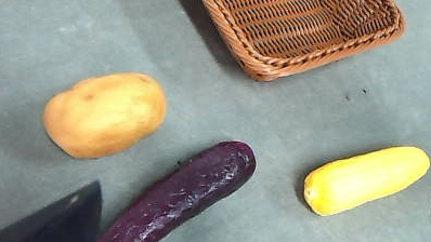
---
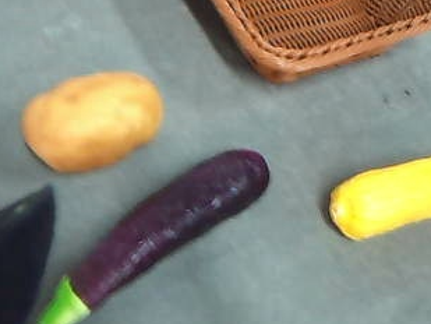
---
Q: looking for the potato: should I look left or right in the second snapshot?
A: left
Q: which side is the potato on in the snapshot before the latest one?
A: left
